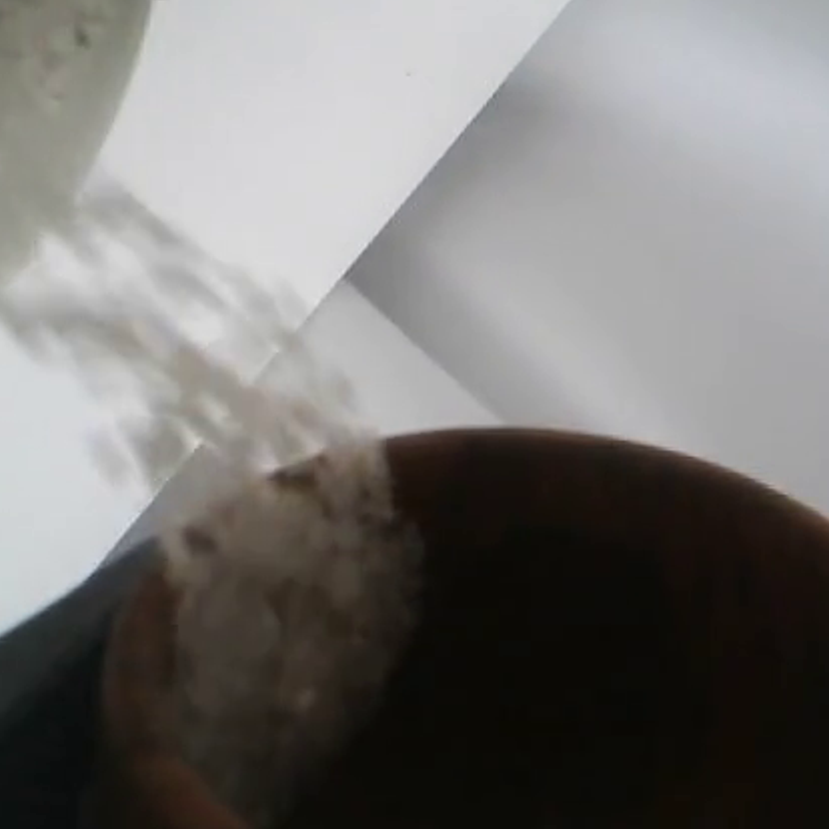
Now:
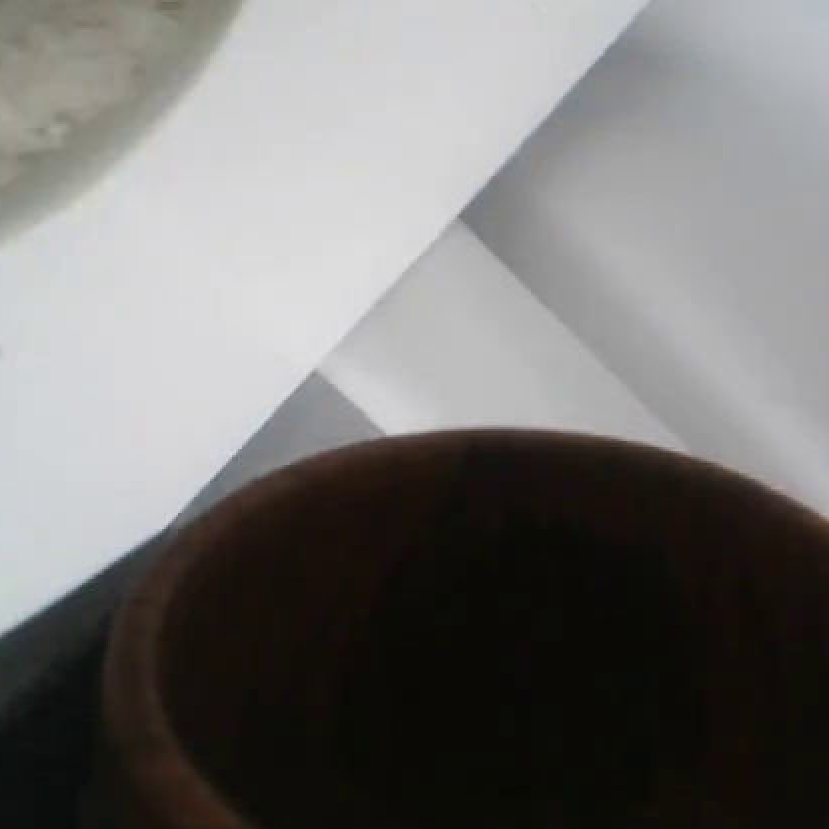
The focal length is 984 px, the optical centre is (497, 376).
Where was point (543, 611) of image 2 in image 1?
[448, 789]
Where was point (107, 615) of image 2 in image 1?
on the gripper
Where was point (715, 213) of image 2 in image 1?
[603, 254]
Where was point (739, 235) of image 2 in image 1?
[628, 275]
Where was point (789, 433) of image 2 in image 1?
hidden
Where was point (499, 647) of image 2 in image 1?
out of view
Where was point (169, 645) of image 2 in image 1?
on the gripper
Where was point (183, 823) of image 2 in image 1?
on the gripper
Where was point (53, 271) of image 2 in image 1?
out of view
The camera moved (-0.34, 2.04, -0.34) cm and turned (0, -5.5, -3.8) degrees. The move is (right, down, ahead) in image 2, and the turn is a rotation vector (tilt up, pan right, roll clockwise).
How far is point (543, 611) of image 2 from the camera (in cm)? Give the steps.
Match in image 1: (448, 789)
Lens distortion: small
Corrected for the turn = (448, 789) rotated by (0, 5.5, 3.8) degrees = (515, 787)
Shift in y = 787 - 611 = 176 px
Pixels from centre = 787 - 376 = 411 px
Depth = (focal length × move down - pixels from centre × move ahead) / shift = (984 × 2.04 - 411 × (-0.34)) / 176 = (2007.36 - (-139.74)) / 176 = 2147.1 / 176 = 12.2 cm
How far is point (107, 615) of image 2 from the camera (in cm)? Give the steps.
Match in image 1: it moves with the camera, so can't triangulate
Depth ≈ 9.2 cm
